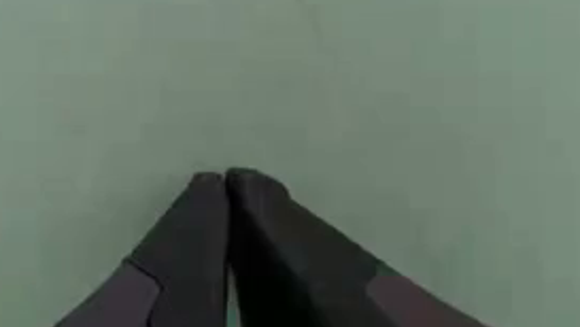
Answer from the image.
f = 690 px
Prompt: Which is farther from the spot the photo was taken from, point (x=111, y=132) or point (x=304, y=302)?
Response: Point (x=111, y=132), I'd say.

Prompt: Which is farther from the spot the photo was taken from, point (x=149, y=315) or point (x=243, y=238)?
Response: Point (x=243, y=238), I'd say.

